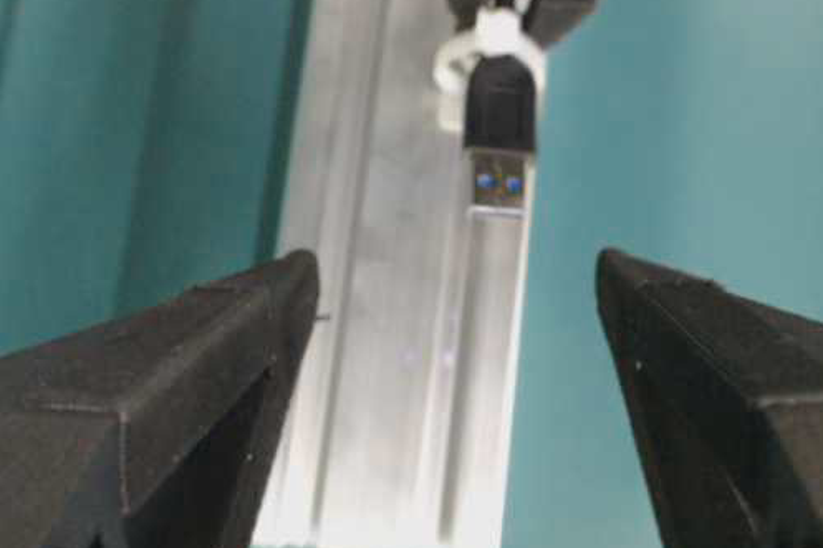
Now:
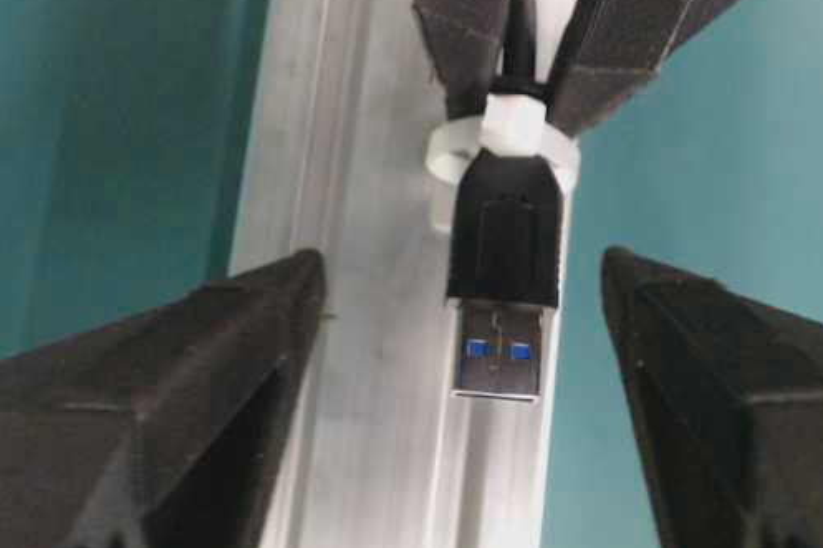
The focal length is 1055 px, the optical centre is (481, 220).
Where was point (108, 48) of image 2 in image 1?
[195, 3]
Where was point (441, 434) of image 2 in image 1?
[446, 275]
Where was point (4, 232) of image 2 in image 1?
[120, 138]
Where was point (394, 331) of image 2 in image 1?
[412, 201]
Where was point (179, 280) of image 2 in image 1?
[251, 173]
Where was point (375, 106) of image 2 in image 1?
[396, 39]
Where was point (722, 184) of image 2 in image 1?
[658, 103]
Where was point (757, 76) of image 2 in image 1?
[685, 23]
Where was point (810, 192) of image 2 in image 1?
[725, 109]
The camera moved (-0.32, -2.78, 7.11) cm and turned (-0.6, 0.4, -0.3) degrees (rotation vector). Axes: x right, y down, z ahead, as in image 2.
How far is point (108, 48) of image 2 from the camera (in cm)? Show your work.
Match in image 1: (195, 3)
Lens distortion: small
With the camera's turn undone = (195, 3) rotated by (0.6, -0.4, 0.3) degrees = (188, -10)
Disparity in x = 188 - 108 = 80 px
Pixels from centre = 188 - 481 = -293 px
Depth = (focal length * move right - pixels from centre * move ahead) / disparity = (1055 * (-0.32) - (-293) * 7.11) / 80 = (-337.6 - (-2083.23)) / 80 = 1745.63 / 80 = 21.8 cm
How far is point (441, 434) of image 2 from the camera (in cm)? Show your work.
Match in image 1: (446, 275)
Lens distortion: small
With the camera's turn undone = (446, 275) rotated by (0.6, -0.4, 0.3) degrees = (438, 264)
Disparity in y = 264 - 434 = -170 px
Pixels from centre = 264 - 220 = 44 px
Depth = (focal length * move down - pixels from centre * move ahead) / disparity = (1055 * (-2.78) - 44 * 7.11) / (-170) = (-2932.9 - 312.84) / (-170) = -3245.74 / (-170) = 19.1 cm
